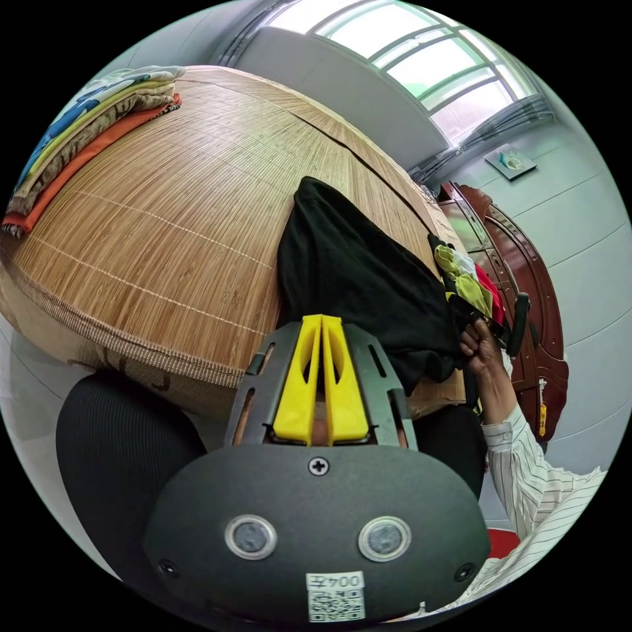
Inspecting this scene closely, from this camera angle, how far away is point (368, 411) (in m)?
0.067

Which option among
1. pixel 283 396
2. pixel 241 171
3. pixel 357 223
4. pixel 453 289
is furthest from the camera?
pixel 453 289

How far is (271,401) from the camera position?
2.73 inches

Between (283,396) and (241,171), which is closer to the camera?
(283,396)

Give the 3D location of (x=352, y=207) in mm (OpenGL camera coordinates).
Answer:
(59, 199, -285)

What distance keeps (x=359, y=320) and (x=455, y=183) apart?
2709 mm

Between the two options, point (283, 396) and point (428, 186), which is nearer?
point (283, 396)

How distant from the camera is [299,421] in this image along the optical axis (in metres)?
0.064

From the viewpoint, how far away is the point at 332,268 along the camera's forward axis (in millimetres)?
227

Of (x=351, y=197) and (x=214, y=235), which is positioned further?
(x=351, y=197)

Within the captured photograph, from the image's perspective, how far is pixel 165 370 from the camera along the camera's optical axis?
0.116m

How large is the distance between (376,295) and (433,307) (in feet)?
0.735

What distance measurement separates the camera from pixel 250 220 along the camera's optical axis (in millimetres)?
196

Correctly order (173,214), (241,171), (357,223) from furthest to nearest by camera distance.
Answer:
(357,223), (241,171), (173,214)

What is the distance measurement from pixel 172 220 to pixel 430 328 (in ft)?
1.457

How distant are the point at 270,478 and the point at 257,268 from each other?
181 millimetres

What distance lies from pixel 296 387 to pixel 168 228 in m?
0.193

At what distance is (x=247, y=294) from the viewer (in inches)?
6.69

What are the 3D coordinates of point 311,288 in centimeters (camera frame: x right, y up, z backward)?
(-0.8, 3.7, -20.2)

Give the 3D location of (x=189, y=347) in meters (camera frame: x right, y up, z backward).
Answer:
(-0.103, -0.021, -0.127)

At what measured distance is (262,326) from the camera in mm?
170

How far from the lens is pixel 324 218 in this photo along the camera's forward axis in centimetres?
24.7

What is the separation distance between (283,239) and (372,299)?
0.478 ft
